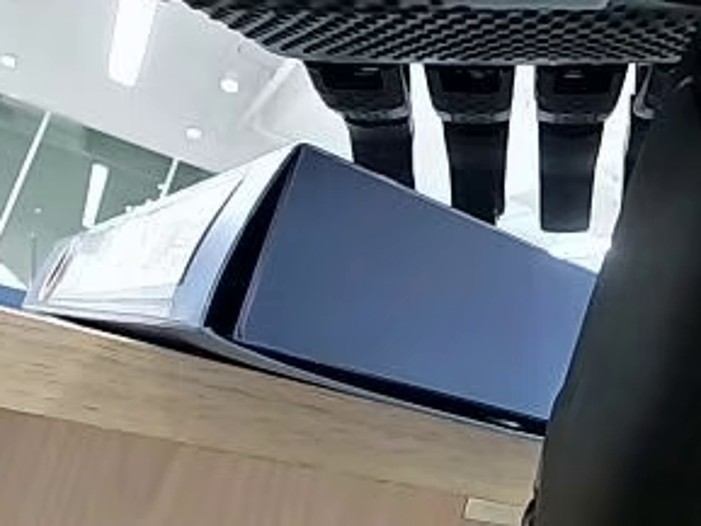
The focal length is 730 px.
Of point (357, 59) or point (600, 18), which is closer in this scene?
point (600, 18)

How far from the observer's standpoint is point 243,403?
0.150m

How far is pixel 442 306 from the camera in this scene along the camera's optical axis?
0.469 feet

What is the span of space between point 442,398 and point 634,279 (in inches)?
3.46

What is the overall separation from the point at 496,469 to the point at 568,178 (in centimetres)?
6.5

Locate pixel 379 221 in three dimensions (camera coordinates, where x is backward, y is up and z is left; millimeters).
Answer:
(-133, 7, -5)

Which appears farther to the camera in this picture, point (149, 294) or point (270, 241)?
point (149, 294)

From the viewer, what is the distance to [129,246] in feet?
0.673

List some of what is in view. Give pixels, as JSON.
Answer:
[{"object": "folder", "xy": [369, 296]}]

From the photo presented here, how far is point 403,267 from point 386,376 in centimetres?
2.0

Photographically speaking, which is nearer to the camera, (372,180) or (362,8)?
(362,8)

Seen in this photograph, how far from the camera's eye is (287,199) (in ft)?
0.415

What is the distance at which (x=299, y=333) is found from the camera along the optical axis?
13.1cm

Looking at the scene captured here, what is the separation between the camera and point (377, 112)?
0.142 meters

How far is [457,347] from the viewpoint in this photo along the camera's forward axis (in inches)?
5.71

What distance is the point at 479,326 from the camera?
5.80 inches

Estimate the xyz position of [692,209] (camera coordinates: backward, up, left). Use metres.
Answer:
(-0.059, 0.004, -0.029)
